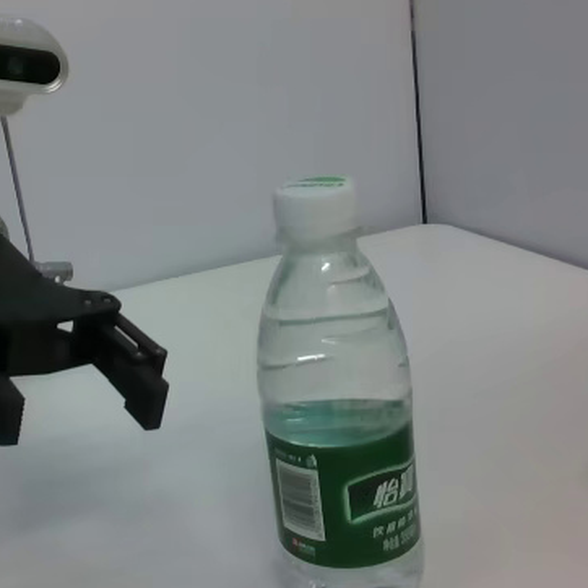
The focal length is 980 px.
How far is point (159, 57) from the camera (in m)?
0.872
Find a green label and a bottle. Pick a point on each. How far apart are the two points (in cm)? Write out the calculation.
Green label: pixel (345, 499), depth ≈ 38.2 cm
Bottle: pixel (335, 385), depth ≈ 37.3 cm
Offset across the image ≈ 4.5 cm
Depth offset = 38.2 − 37.3 = 0.9 cm
Distance = √(offset across the image² + depth offset²) = √(4.5² + 0.9²) = 4.6 cm
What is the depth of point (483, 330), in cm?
69.0
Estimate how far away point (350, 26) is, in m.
0.923
